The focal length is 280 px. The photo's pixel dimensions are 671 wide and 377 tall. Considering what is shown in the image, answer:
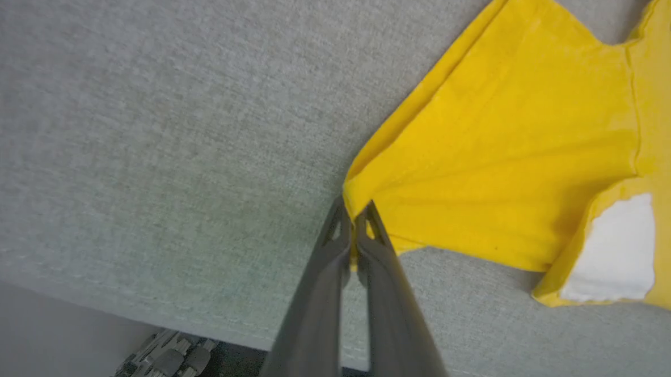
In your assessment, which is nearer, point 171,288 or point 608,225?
point 171,288

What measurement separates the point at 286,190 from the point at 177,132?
39 millimetres

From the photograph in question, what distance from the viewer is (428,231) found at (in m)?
0.11

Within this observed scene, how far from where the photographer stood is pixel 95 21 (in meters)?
0.08

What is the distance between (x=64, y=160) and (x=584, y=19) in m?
0.21

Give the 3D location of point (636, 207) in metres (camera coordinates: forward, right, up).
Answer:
(0.132, 0.156, -0.010)

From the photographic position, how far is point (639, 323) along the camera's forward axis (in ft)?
0.51

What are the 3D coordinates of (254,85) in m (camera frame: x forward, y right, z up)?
(0.092, -0.027, 0.034)

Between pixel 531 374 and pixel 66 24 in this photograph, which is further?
pixel 531 374

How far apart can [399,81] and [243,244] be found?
0.08 meters

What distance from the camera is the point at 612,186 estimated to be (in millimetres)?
127

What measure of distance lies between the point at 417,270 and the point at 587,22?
5.54 inches

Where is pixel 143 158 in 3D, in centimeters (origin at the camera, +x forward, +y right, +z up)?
(8.8, -6.1, 1.0)

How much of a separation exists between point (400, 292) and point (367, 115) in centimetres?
6.3

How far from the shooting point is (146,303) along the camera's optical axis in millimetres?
95

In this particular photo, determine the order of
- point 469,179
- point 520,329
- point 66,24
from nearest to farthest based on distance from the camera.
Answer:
point 66,24 → point 469,179 → point 520,329

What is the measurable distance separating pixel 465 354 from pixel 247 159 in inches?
5.23

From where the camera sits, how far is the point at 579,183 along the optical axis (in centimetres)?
12.6

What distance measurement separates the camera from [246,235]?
98 millimetres

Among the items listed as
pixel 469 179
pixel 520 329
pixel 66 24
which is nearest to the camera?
pixel 66 24

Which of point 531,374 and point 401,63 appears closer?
point 401,63

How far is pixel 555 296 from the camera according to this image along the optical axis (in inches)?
5.02

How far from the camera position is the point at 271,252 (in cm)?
10.0
